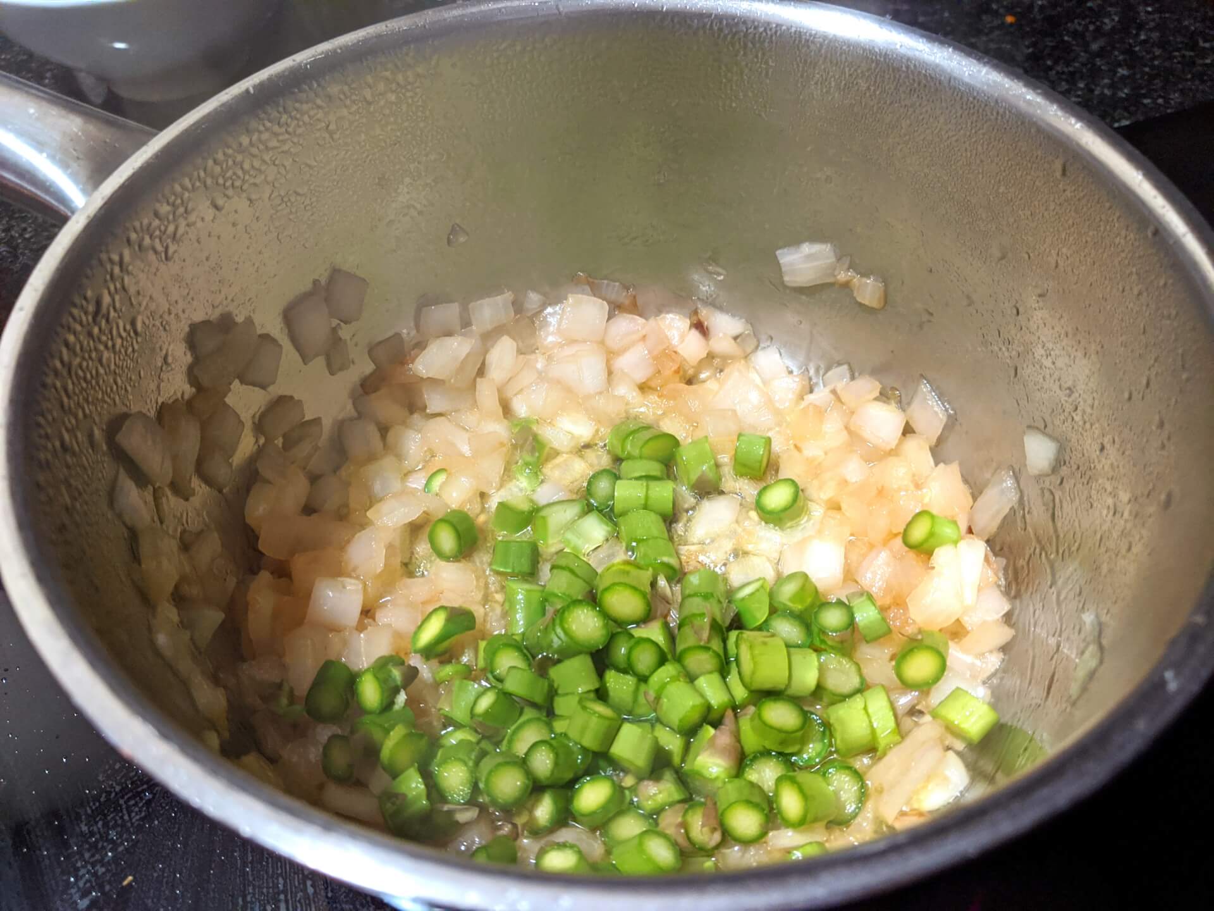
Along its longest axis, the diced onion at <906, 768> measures 1.9 centimeters.
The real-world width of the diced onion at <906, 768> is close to 0.8 centimeters.
